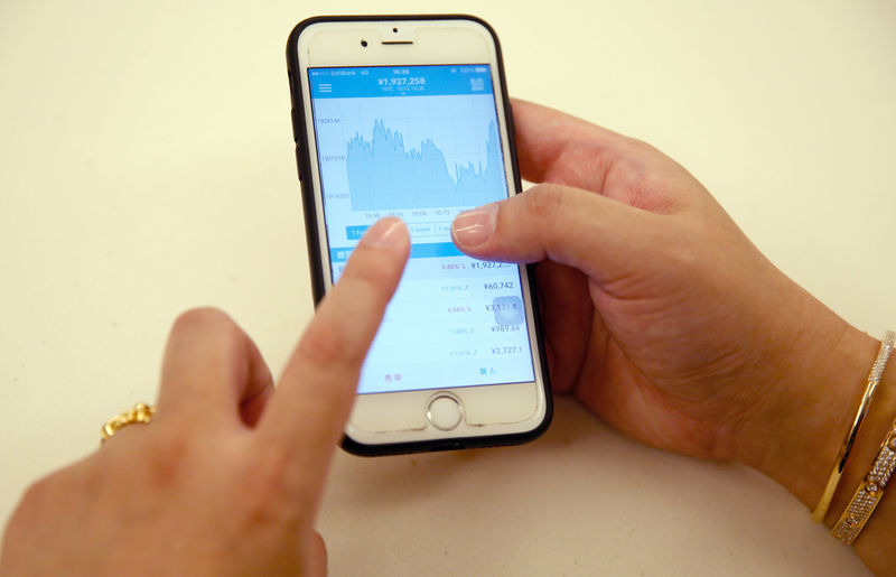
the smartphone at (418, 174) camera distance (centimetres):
31
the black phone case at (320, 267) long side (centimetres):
14
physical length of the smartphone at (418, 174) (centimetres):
14
